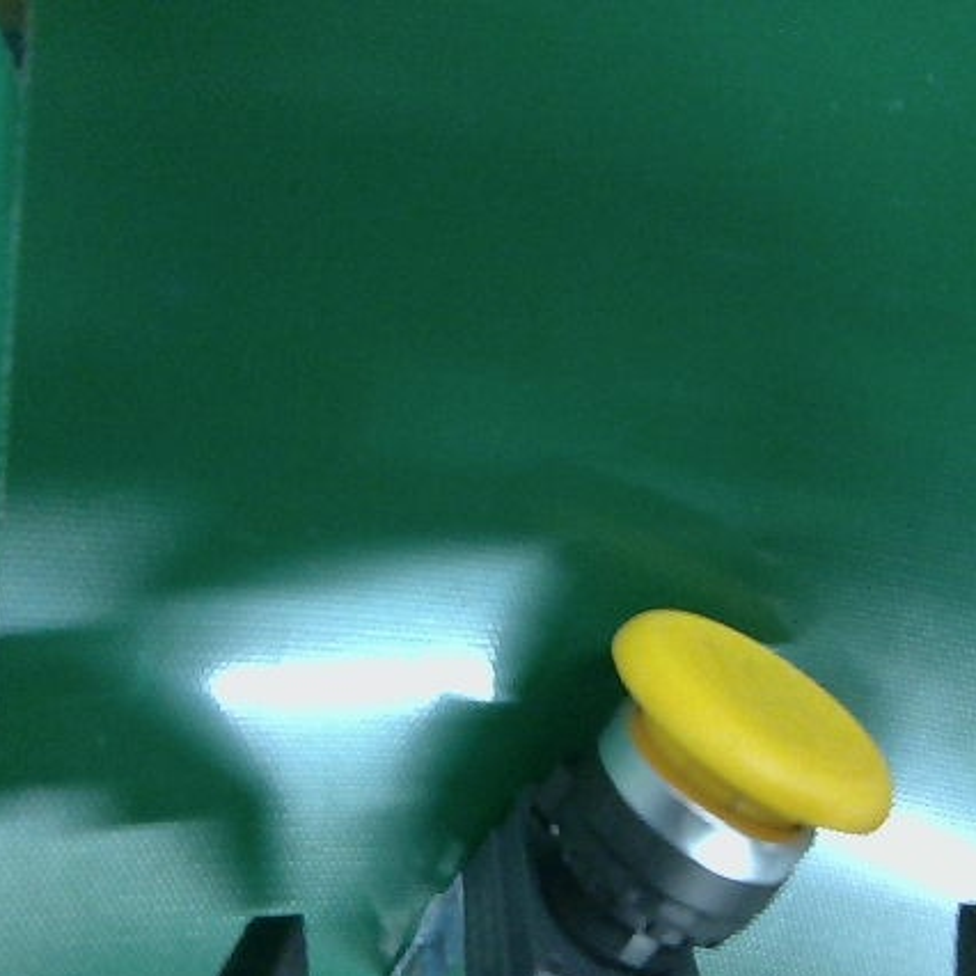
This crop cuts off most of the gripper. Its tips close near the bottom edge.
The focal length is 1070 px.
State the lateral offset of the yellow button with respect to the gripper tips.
1.0 cm to the right
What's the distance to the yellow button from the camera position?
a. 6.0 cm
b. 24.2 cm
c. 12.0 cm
c.
